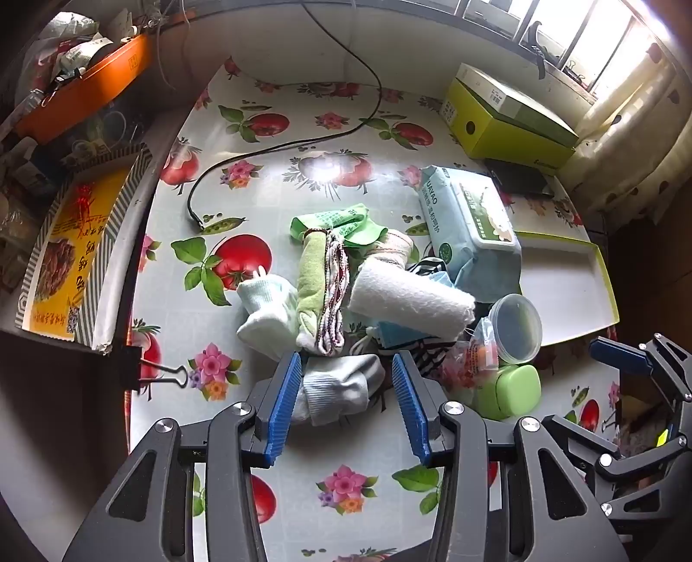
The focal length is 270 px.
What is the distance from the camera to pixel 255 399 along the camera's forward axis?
85mm

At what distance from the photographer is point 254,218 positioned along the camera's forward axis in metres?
0.296

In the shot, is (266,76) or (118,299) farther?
(266,76)

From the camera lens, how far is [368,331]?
249mm

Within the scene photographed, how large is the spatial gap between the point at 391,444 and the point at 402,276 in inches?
6.44

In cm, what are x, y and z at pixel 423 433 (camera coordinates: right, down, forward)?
(2.4, 4.3, 6.9)

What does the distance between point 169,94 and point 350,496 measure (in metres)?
0.699

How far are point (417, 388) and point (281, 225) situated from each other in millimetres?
255

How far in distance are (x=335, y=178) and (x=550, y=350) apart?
38.0cm

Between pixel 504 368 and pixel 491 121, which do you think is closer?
pixel 504 368

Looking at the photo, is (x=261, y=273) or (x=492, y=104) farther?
(x=492, y=104)

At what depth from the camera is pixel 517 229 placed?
34.5cm

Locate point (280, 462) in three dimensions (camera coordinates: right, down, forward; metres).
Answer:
(-0.061, 0.165, 0.211)

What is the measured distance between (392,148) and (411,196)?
0.341 feet

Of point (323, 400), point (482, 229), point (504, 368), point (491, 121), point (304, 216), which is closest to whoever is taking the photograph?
point (323, 400)

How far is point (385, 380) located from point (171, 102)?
62.7 centimetres

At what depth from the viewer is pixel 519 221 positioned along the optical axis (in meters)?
0.352

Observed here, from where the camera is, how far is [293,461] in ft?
0.698

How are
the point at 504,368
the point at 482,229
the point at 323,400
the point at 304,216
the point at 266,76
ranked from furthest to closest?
the point at 266,76
the point at 304,216
the point at 482,229
the point at 504,368
the point at 323,400

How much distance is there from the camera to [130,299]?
0.263 m

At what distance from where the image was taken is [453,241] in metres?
0.261

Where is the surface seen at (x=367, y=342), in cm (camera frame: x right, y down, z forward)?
(2.2, 5.0, 25.1)

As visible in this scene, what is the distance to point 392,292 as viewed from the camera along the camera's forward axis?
0.214m
